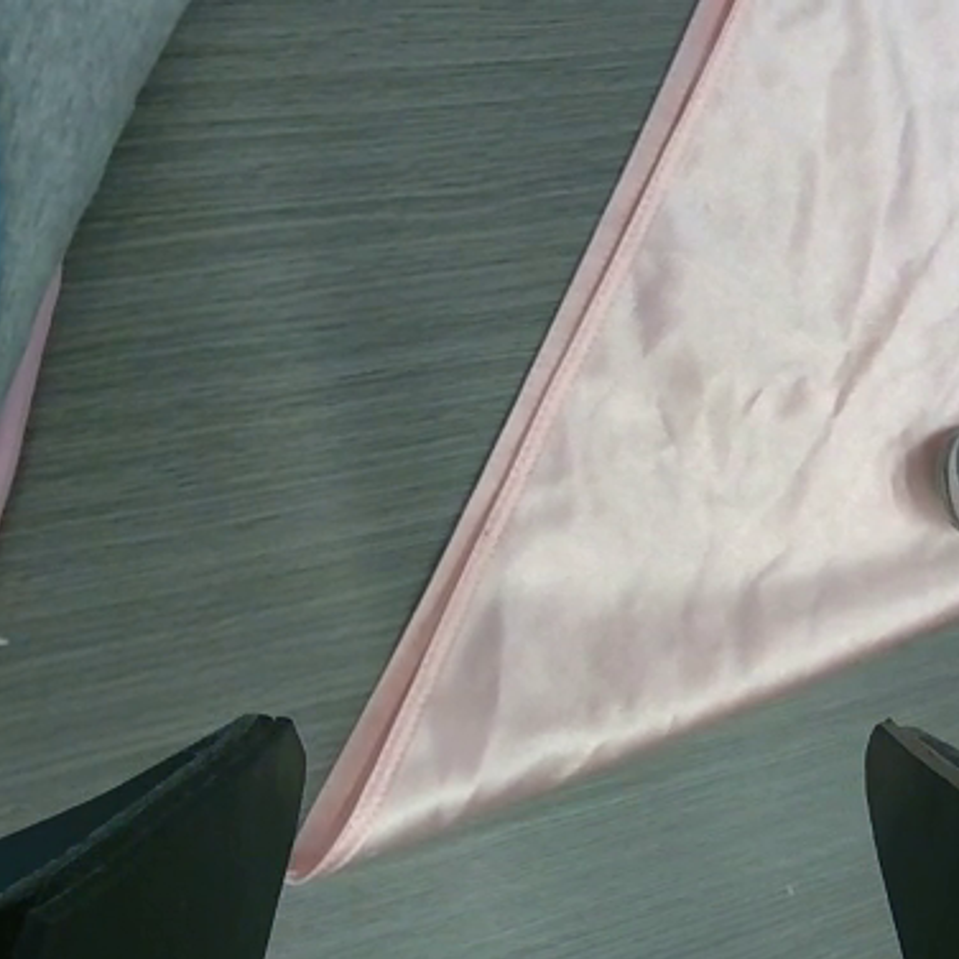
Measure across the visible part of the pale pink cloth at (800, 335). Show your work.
Real span ≈ 21.6 cm
Endpoints: (682, 51), (922, 629)
Span in pixels = √((922 − 682)² + (629 − 51)²) = 626 px
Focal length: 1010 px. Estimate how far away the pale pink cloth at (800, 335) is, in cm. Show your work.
Distance from the camera = focal length × real span ÷ span in pixels = 1010 × 21.6 ÷ 626 = 34.8 cm
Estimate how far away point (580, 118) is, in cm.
32.0
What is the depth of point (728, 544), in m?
0.345
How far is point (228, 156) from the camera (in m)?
0.289
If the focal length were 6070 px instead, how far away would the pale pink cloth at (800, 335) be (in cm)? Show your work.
Distance from the camera = focal length × real span ÷ span in pixels = 6070 × 21.6 ÷ 626 = 209.4 cm
